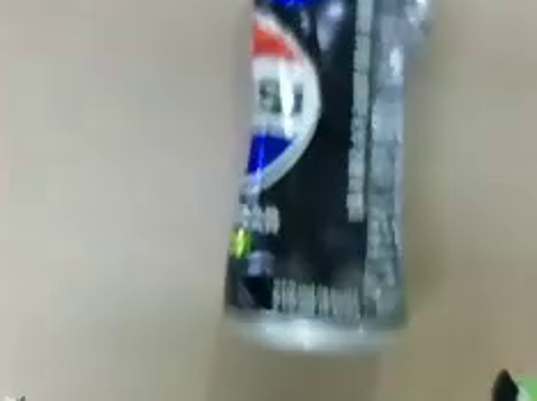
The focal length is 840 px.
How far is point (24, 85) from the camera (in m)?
0.263
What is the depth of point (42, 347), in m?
0.266
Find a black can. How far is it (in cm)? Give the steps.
Pixel: (324, 124)
Endpoints: (249, 119), (405, 131)
Size in the image = sqrt((405 - 249)^2 + (131 - 119)^2) = 156 px
Real size: about 4.1 cm
Depth = focal length * real size / size in the image = 840 * 4.1 / 156 = 22.1 cm
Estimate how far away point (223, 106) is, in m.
0.257
